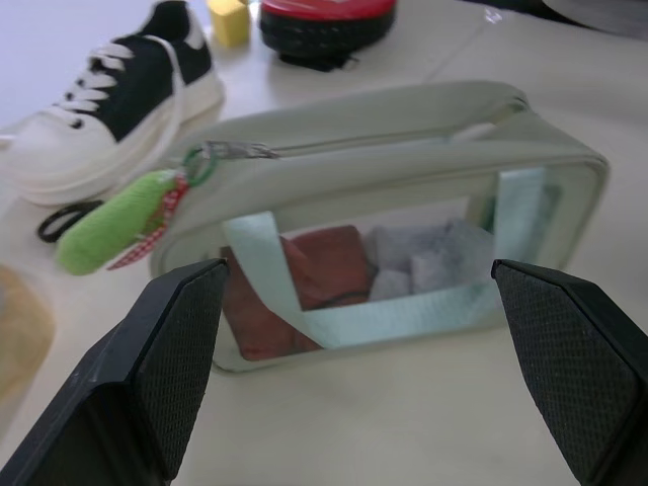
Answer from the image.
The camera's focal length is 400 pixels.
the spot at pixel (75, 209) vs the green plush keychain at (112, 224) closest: the green plush keychain at (112, 224)
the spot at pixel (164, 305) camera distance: 70 mm
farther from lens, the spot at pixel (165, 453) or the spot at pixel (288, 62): the spot at pixel (288, 62)
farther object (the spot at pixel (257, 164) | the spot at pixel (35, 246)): the spot at pixel (35, 246)
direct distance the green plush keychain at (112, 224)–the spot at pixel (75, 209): 231 mm
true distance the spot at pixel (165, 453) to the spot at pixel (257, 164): 155 mm
